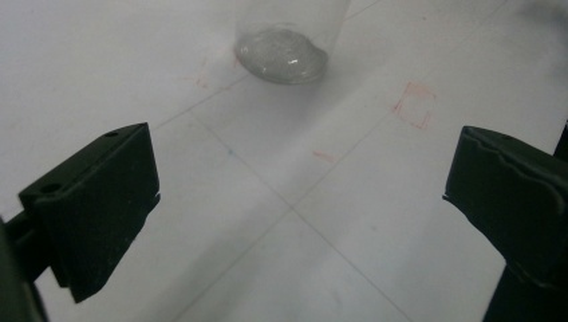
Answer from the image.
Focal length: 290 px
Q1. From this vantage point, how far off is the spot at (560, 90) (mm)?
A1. 268 mm

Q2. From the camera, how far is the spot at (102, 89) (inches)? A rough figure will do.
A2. 7 in

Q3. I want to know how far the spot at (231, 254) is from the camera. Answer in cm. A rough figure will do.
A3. 14 cm

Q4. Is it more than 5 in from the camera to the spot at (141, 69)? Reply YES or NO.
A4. YES

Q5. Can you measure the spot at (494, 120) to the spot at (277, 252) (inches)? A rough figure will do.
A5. 8 in

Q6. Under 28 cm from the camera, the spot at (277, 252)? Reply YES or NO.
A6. YES

